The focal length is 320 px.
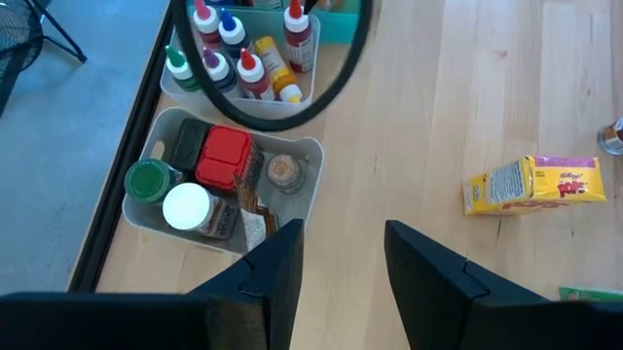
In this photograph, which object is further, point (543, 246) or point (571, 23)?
point (571, 23)

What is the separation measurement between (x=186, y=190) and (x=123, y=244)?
175 millimetres

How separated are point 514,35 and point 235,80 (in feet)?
1.326

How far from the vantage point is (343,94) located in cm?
43.8

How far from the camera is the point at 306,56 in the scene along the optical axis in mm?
415

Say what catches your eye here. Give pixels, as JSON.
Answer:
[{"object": "black cable", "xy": [347, 67]}]

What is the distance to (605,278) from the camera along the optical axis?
1.221 ft

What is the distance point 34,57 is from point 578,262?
1.941m

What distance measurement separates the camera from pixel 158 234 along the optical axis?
1.308ft

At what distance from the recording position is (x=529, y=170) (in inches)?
11.09

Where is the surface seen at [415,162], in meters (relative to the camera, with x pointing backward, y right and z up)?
(-0.413, 0.132, 0.020)

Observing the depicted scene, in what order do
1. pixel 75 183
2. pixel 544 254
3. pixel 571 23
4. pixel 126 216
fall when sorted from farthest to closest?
pixel 75 183 > pixel 571 23 > pixel 544 254 > pixel 126 216

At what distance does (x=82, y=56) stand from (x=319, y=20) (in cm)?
148.8

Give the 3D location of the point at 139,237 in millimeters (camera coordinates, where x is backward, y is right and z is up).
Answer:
(-399, -222, -76)

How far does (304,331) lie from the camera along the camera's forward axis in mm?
369

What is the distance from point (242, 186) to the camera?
0.304m

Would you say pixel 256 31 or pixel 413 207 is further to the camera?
pixel 256 31

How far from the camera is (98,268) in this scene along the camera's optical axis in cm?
38.5
